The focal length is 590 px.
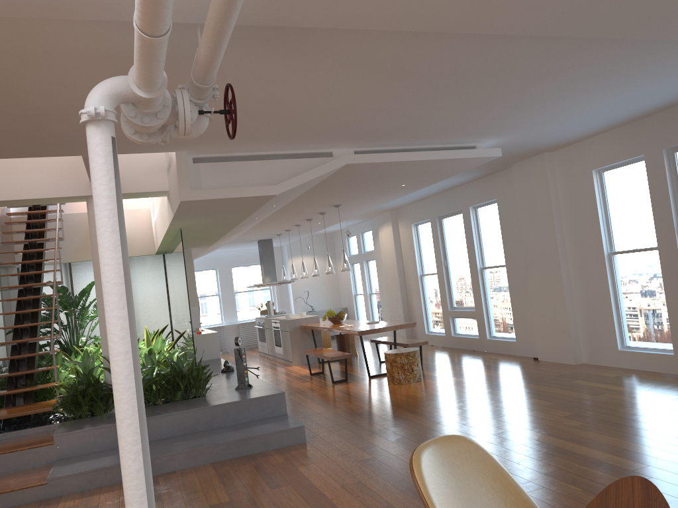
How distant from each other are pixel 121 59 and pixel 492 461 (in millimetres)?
2687

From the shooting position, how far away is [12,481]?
15.3 ft

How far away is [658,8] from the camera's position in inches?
124

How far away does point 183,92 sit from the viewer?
8.72 feet

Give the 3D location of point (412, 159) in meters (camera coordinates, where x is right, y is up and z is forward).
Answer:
(0.74, 0.97, 5.98)

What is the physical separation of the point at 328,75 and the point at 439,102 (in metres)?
1.28

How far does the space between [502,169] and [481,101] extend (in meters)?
3.84

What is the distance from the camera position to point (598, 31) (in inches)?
132

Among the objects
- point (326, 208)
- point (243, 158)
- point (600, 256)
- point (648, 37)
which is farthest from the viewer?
point (326, 208)

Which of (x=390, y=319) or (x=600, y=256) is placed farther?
(x=390, y=319)

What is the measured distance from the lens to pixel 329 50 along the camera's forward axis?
336cm

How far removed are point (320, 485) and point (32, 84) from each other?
312cm

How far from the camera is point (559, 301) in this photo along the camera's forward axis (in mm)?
7498

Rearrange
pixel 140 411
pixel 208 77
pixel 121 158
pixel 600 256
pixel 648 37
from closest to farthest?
pixel 140 411 → pixel 208 77 → pixel 648 37 → pixel 121 158 → pixel 600 256

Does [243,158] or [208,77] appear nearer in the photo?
[208,77]

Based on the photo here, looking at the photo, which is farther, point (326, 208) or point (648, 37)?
point (326, 208)

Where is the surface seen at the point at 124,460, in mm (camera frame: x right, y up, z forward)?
(-798, -771, 2188)

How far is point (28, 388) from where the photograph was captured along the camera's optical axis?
6.10 m

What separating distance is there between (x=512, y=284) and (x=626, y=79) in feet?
14.2

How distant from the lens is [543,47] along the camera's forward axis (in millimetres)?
3732

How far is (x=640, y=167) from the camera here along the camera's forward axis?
6.43 m

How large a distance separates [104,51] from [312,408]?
470 cm

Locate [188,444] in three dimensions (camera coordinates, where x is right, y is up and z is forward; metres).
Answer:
(-1.31, -1.65, 5.10)
